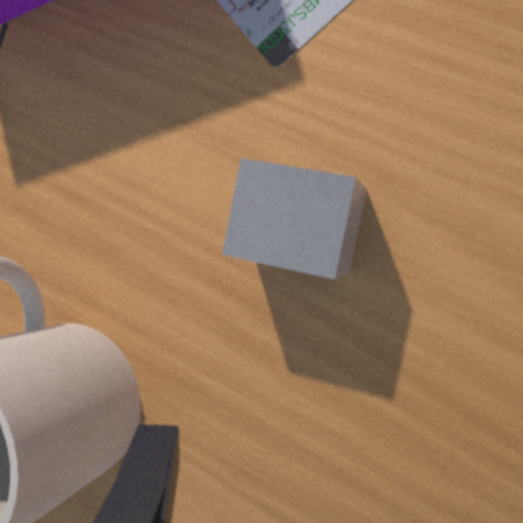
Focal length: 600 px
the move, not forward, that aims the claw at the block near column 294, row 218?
left by 0.5 in and up by 1.0 in

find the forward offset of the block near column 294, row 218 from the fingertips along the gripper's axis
about 3.8 in

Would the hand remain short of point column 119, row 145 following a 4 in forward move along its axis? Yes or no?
yes

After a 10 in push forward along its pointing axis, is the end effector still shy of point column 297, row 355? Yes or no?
no

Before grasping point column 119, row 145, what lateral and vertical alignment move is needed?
left by 3.7 in and up by 1.3 in

